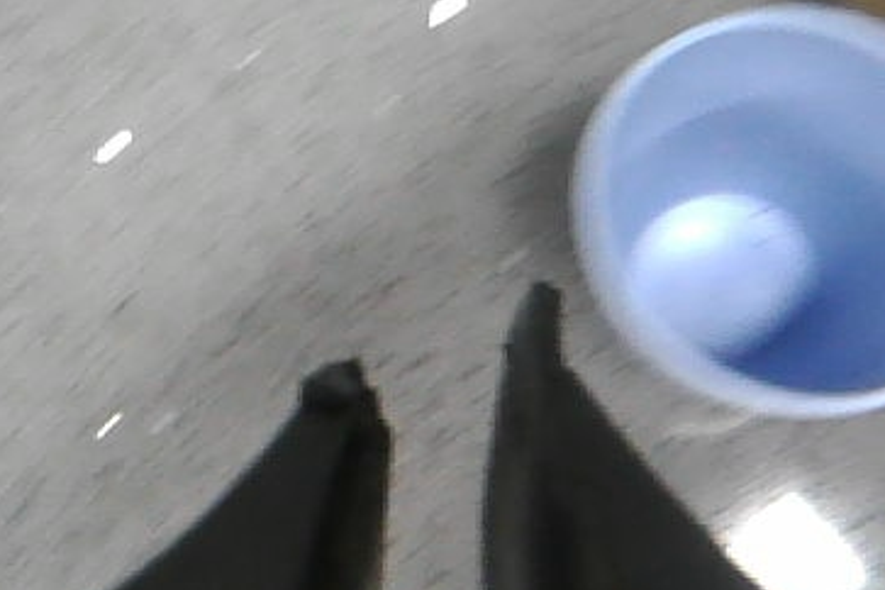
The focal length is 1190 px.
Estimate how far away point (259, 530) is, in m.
0.085
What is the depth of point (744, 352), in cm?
31.5
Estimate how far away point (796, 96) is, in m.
0.251
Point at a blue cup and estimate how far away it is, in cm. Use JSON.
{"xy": [800, 196], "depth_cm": 30.2}
